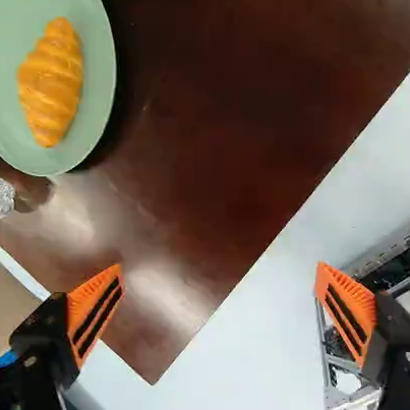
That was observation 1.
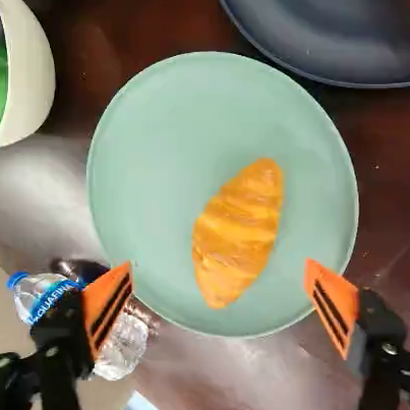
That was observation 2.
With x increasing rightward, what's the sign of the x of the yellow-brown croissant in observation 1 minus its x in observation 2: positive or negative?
Negative.
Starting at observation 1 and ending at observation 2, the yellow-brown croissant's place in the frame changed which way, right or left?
Right.
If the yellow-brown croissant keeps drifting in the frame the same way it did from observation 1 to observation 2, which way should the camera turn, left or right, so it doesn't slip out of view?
Right.
